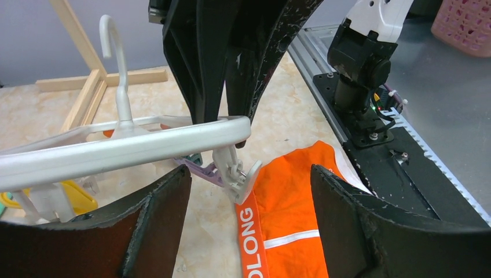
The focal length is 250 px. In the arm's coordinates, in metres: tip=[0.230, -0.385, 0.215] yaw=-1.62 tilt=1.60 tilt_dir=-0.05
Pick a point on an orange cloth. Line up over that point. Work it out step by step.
Orange cloth: at (282, 253)
Where the gripper would land: (249, 171)
Offset right in the picture ≈ 0.018 m
Offset up in the picture ≈ 0.012 m (as if seen from straight overhead; perspective puts the point's pixel below the landing spot)
Picture right, in the arm's axes = (cos(yaw), sin(yaw)) = (cos(-1.62), sin(-1.62)) = (-0.049, -0.999)
Picture up, in the arm's axes = (-sin(yaw), cos(yaw)) = (0.999, -0.049)
Move = offset right × picture right + offset up × picture up = 0.018 × (-0.049, -0.999) + 0.012 × (0.999, -0.049) = (0.011, -0.019) m
Goal = tip + move = (0.230, -0.385) + (0.011, -0.019) = (0.241, -0.404) m
Distance to move = √(0.011² + (-0.019)²) = 0.022 m
Lined up before moving (within 0.02 m)? 0.022 ≥ 0.02, so no
